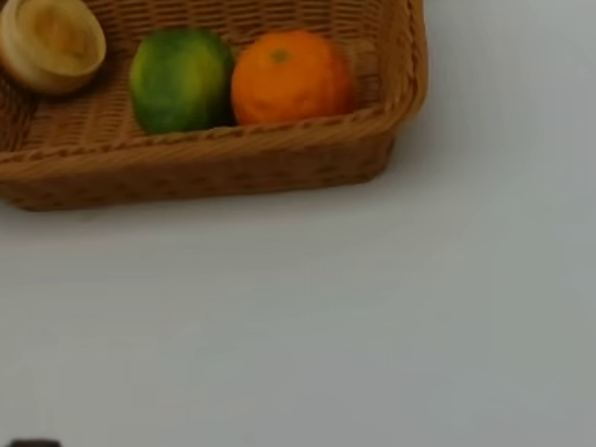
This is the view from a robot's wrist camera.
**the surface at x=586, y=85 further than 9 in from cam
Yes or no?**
yes

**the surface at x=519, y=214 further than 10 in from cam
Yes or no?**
yes

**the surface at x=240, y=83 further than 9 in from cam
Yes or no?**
yes

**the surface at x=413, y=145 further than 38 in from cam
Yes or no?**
no

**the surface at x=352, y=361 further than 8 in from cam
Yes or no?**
yes

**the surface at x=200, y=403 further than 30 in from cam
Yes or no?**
no

